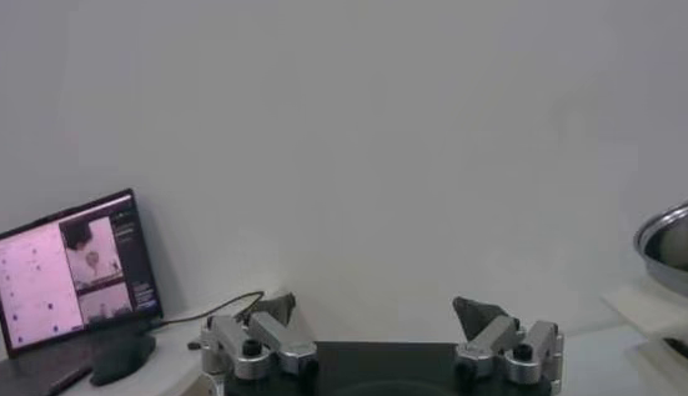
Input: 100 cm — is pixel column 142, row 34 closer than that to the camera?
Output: Yes
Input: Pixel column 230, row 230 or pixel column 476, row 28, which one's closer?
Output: Pixel column 476, row 28
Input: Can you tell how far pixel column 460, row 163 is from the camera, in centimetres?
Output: About 66.2 cm
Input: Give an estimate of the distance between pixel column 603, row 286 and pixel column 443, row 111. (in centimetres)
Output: About 37.5 cm
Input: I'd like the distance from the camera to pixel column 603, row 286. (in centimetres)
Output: About 62.6 cm
